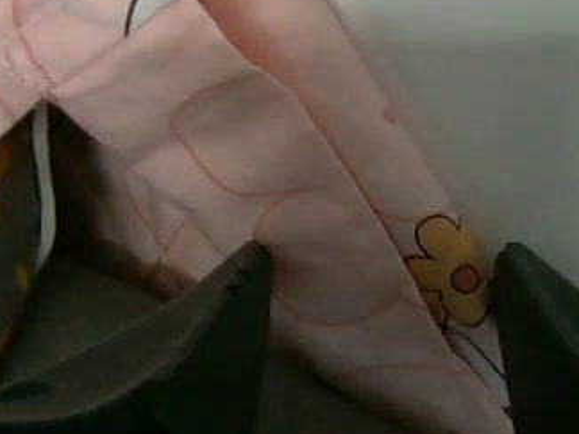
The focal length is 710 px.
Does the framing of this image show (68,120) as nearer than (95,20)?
No

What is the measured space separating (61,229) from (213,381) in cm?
8.4

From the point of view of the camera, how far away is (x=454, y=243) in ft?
0.452

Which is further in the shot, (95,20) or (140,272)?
(140,272)

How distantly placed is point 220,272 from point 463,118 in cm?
5.5

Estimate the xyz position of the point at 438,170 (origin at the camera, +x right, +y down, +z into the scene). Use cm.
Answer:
(3.1, -1.0, 14.2)

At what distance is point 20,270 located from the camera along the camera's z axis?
0.150 m

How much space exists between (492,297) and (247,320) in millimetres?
53

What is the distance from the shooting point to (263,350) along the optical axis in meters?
0.131

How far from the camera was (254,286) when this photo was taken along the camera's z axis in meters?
0.124

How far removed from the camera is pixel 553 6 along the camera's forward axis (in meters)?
0.119

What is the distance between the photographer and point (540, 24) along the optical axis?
0.398 feet

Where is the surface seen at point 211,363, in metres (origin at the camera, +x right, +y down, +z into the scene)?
(-0.010, 0.019, 0.096)

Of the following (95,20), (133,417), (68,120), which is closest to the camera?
(133,417)

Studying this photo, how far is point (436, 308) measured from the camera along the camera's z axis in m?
0.142

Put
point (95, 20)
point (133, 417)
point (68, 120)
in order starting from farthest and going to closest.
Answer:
point (68, 120)
point (95, 20)
point (133, 417)

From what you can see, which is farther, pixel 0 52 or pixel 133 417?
pixel 0 52

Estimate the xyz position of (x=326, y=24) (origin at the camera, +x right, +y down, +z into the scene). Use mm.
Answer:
(7, -37, 130)

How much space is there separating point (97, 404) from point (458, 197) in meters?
0.092

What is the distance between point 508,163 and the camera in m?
0.135

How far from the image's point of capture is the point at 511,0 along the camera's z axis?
122mm

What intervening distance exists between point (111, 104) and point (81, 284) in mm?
49
